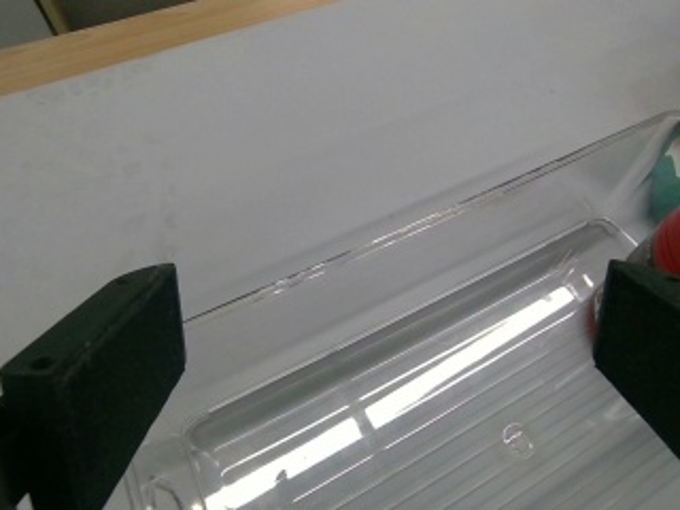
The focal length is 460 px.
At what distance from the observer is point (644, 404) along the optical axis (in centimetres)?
8.2

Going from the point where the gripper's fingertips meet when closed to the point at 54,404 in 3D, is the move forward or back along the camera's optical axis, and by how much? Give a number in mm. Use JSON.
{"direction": "back", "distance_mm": 55}

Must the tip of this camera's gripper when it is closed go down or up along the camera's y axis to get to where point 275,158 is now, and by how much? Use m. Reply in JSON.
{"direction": "up", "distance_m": 0.068}

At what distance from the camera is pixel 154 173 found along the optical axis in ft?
0.927

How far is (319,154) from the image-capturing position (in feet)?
0.961

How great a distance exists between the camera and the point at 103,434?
2.64 inches

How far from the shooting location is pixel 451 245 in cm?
25.5

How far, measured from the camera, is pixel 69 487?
0.201 ft

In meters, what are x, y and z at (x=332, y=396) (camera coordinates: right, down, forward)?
(-0.003, 0.064, 0.208)

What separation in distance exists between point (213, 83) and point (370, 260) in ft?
0.605

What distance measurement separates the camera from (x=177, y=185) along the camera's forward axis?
0.277 meters

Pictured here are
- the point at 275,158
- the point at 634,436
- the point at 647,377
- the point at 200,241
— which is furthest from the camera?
the point at 275,158

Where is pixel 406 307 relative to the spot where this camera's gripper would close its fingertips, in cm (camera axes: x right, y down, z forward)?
(2.4, 1.9, 12.0)

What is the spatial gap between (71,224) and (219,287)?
100mm

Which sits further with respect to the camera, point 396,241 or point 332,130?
point 332,130

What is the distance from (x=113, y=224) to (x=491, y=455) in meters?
0.229

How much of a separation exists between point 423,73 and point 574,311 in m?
0.203

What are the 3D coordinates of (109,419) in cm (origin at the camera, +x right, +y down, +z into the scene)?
(-3.5, 2.5, 6.9)

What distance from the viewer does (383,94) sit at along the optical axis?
0.326m

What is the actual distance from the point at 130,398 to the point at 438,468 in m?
0.154

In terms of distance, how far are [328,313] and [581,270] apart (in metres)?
0.137

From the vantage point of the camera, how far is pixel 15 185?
0.277m

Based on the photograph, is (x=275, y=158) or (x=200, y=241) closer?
(x=200, y=241)

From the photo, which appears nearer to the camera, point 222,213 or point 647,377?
point 647,377

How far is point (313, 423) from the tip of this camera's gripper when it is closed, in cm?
11.2

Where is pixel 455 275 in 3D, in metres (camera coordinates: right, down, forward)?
(0.061, 0.011, 0.244)

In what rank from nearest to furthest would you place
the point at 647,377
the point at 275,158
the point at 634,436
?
the point at 647,377 < the point at 634,436 < the point at 275,158
